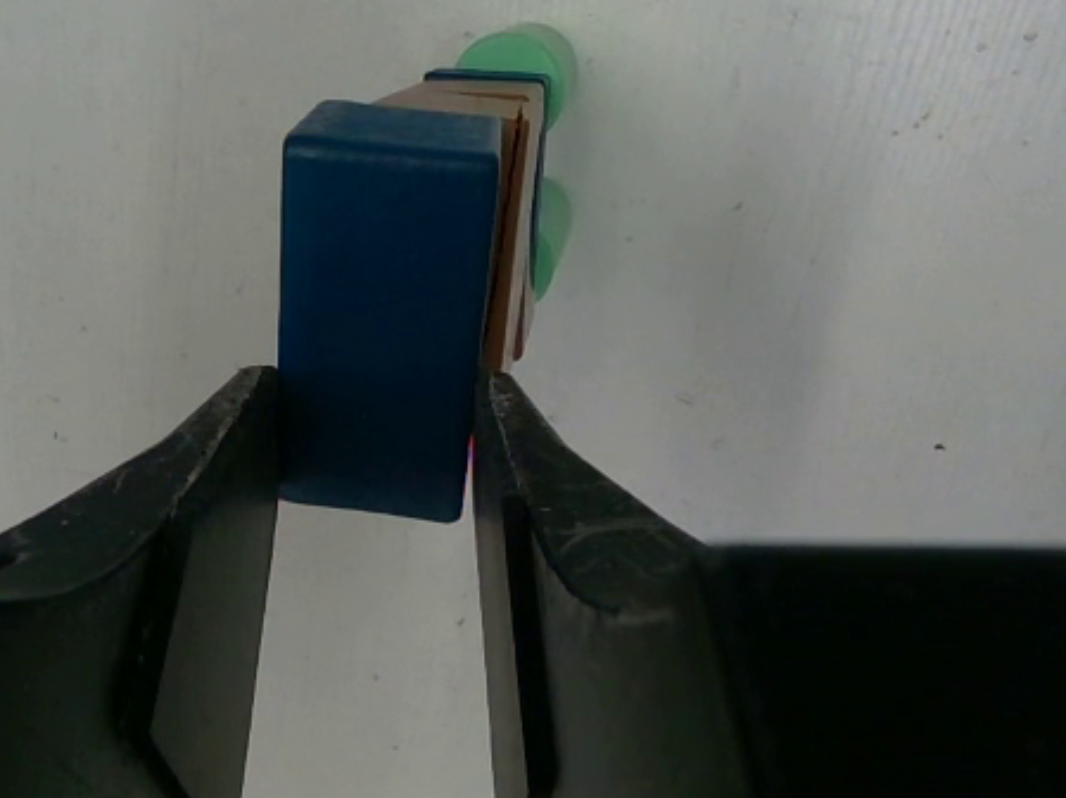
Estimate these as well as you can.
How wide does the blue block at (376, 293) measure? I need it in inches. 1.2in
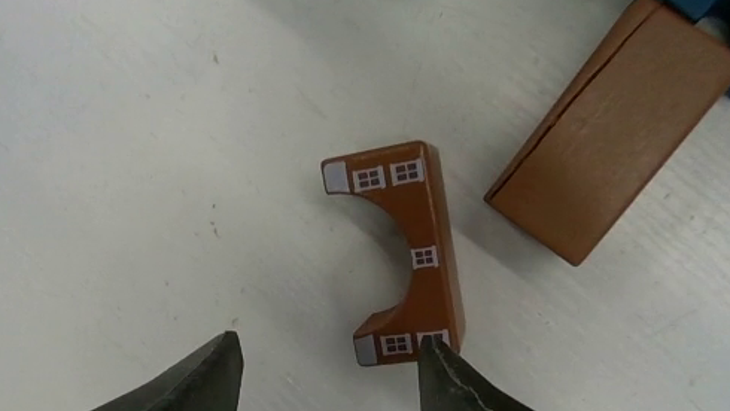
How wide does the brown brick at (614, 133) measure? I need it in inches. 1.1in
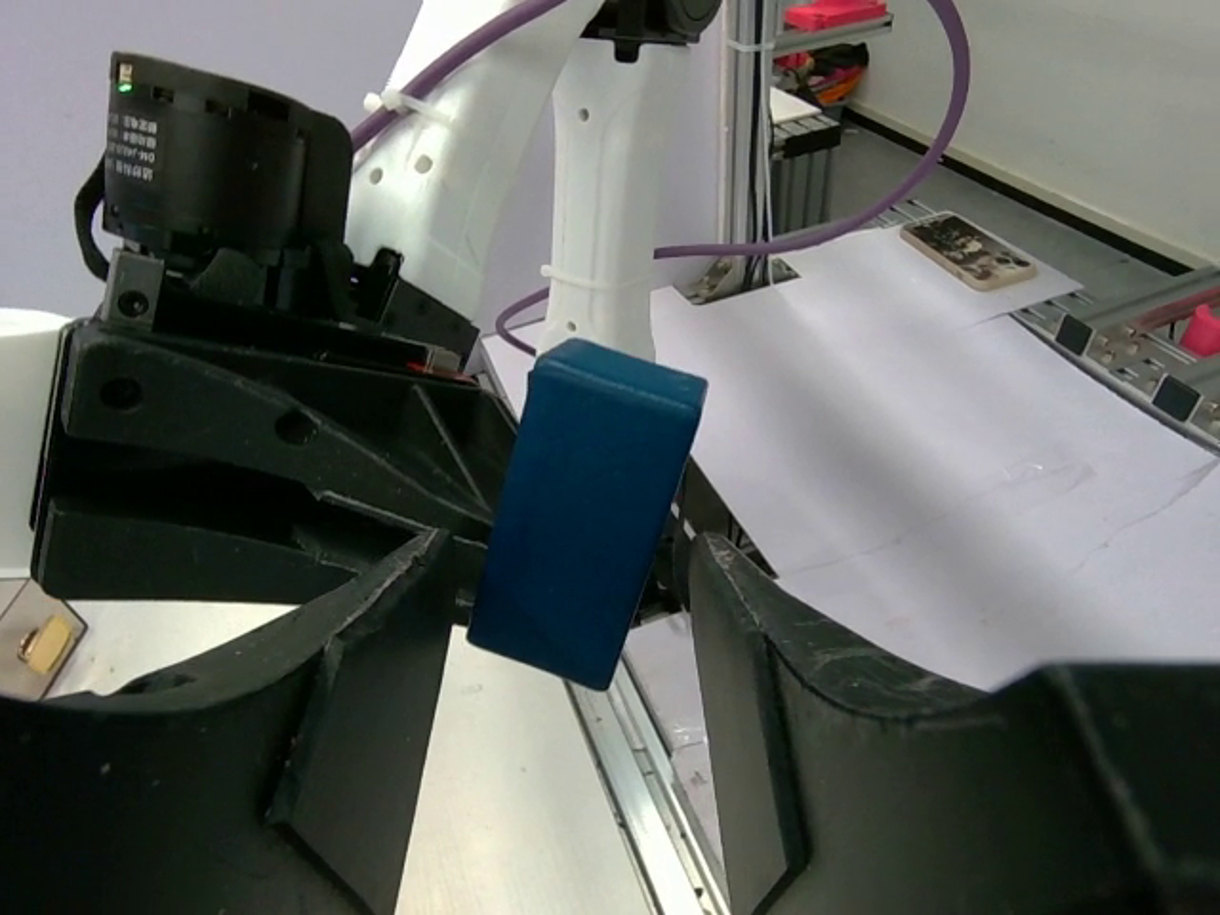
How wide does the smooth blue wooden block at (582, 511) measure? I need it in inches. 1.2in
